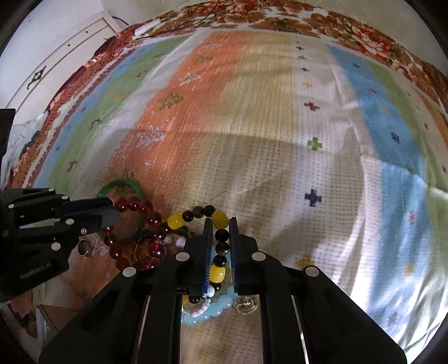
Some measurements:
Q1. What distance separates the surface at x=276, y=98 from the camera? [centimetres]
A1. 18.9

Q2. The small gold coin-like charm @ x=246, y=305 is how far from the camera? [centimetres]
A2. 10.5

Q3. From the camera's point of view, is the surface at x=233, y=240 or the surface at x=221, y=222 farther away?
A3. surface at x=221, y=222

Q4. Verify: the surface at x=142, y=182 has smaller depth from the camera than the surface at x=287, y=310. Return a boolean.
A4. False

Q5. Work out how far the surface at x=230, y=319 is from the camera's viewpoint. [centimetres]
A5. 10.2

